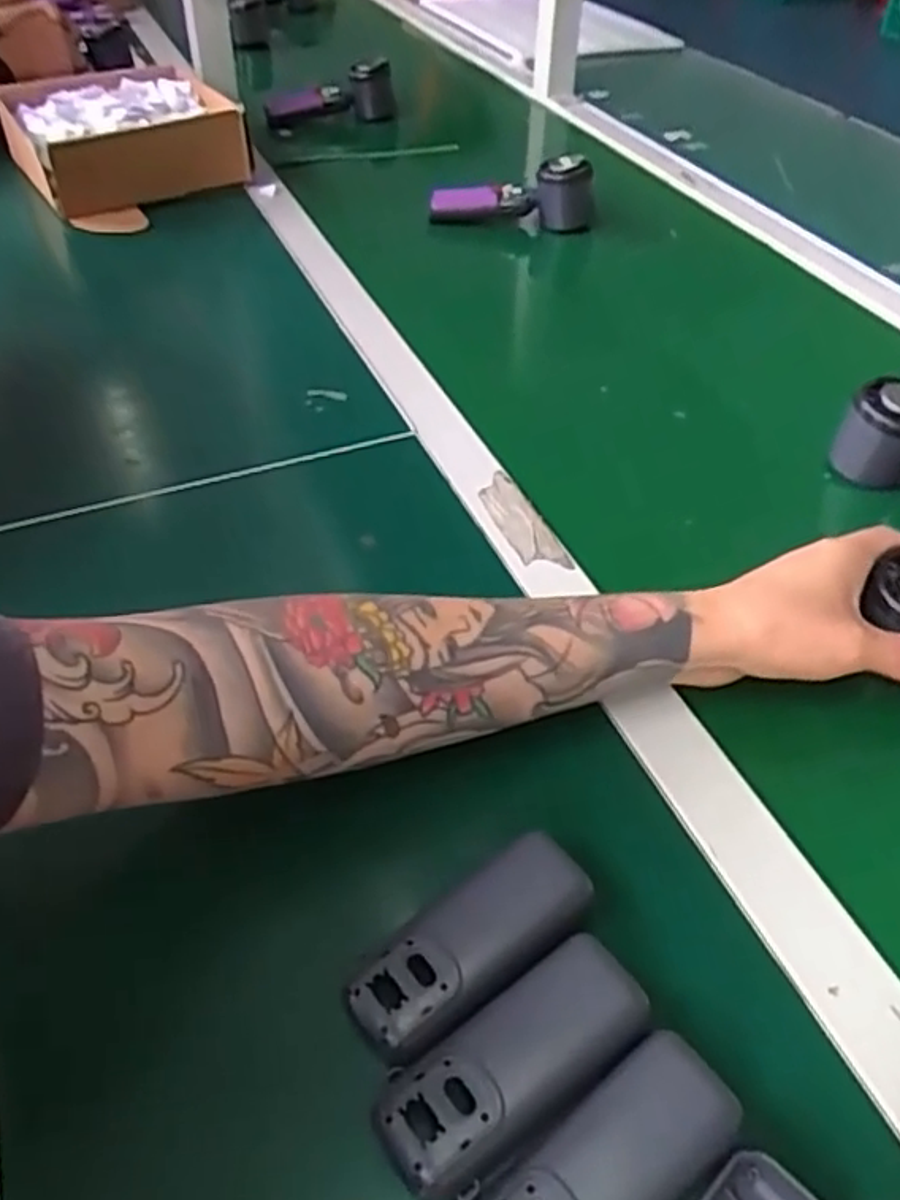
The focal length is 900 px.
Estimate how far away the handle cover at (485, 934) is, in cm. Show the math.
Endpoints: (361, 1035), (576, 861)
True span ≈ 10.9 cm
Span in pixels = sqrt((576 - 361)^2 + (1035 - 861)^2) = 277 px
Distance from the camera = focal length * true span / span in pixels = 900 * 10.9 / 277 = 35.4 cm
